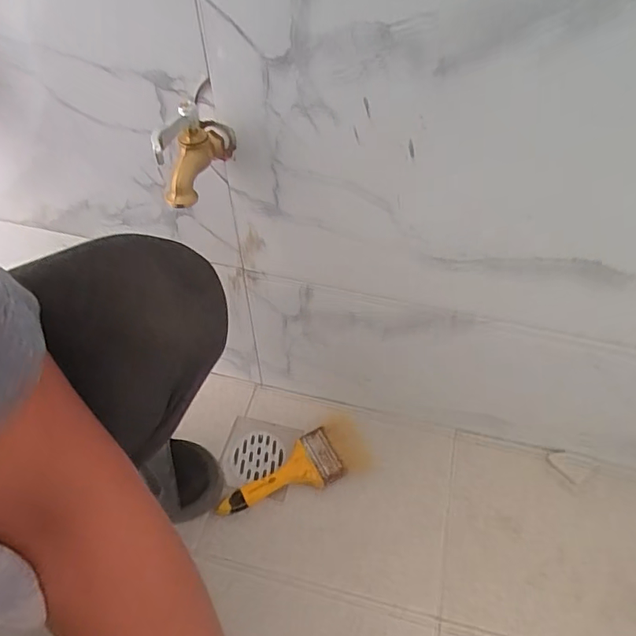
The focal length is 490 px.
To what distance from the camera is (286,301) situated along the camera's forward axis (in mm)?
555

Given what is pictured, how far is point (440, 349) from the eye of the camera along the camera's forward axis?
1.816ft

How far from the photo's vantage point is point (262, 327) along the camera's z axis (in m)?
0.615

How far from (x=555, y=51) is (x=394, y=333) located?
31.2 centimetres

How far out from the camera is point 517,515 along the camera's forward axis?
2.070 ft

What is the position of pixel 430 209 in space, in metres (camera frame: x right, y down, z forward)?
(0.093, -0.090, 0.407)

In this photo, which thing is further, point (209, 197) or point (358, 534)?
point (358, 534)

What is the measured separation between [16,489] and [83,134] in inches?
13.00

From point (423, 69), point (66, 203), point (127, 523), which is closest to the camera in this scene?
point (127, 523)

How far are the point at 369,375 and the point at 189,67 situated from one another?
409mm

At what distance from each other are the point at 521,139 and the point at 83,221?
44.5cm

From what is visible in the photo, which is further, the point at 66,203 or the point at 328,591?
the point at 328,591

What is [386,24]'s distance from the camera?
0.296 meters

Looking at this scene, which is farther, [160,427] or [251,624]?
[251,624]

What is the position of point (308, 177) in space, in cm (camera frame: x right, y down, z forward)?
(-0.8, -11.7, 40.9)

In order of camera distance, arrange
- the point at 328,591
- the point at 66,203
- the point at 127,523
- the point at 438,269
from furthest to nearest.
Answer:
the point at 328,591 > the point at 66,203 > the point at 438,269 > the point at 127,523

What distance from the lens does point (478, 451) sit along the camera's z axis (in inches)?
26.81

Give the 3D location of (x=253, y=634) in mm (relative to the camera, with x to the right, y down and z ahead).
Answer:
(-73, 356, 553)

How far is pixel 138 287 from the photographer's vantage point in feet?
1.072

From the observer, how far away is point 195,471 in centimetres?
65.7

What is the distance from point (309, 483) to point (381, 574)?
0.449 ft

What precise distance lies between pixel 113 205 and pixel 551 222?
414 mm

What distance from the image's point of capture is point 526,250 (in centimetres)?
41.4
